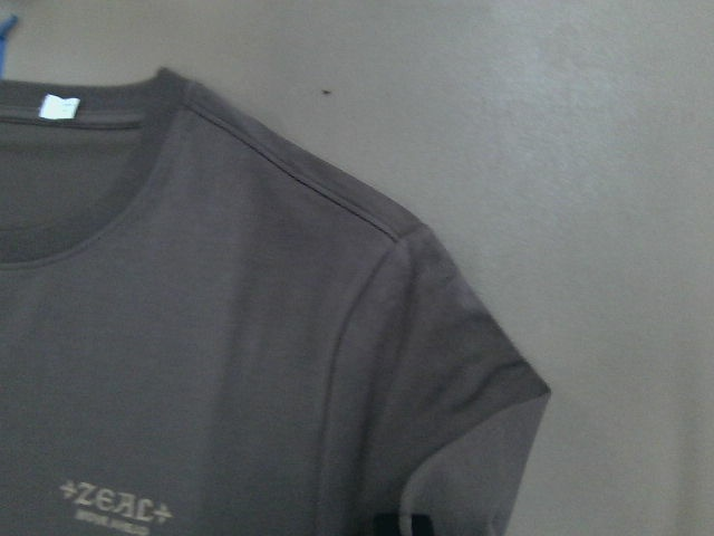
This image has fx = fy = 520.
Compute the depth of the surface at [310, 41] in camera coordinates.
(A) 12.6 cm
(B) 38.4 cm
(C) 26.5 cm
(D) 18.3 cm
C
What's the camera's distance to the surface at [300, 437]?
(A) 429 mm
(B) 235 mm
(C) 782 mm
B
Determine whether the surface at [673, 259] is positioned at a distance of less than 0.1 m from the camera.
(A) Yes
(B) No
B
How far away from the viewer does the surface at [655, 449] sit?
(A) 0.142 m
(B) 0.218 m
B
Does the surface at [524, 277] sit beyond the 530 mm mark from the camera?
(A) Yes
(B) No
B
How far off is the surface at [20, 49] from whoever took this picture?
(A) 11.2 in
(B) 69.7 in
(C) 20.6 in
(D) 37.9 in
A
